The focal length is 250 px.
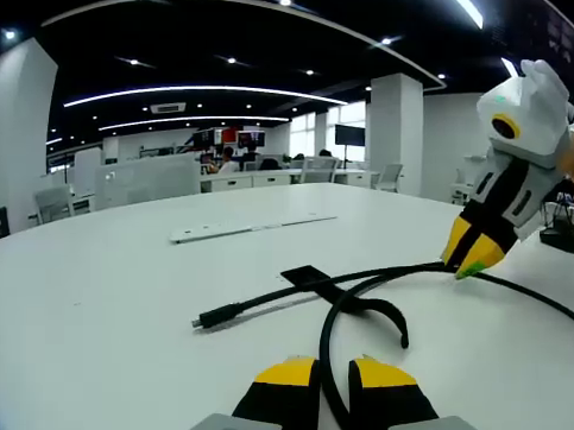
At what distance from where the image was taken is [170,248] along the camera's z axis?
0.316 m

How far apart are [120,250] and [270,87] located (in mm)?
5513

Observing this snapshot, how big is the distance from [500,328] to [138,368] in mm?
242

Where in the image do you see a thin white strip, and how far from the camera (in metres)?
(251, 228), 0.397 metres

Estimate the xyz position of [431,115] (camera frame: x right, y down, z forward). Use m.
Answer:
(2.869, -2.148, 4.279)

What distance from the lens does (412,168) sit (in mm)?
3964

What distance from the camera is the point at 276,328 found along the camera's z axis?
6.04 inches

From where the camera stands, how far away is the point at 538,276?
173mm

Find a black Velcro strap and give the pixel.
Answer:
(353, 302)

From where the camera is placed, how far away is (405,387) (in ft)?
0.212

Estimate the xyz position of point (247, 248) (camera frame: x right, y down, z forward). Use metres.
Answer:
(-0.049, 0.041, 0.309)

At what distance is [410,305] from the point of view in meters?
0.167

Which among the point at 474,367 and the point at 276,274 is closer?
the point at 474,367

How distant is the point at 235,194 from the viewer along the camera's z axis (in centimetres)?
88.1

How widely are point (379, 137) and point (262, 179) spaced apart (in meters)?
2.668

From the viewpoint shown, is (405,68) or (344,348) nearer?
(344,348)

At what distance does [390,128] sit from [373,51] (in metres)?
1.428

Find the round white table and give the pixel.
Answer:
(74, 337)

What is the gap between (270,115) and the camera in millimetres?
6114

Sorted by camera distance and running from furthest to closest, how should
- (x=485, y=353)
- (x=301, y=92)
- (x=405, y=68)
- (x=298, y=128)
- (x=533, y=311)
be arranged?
1. (x=298, y=128)
2. (x=301, y=92)
3. (x=405, y=68)
4. (x=533, y=311)
5. (x=485, y=353)
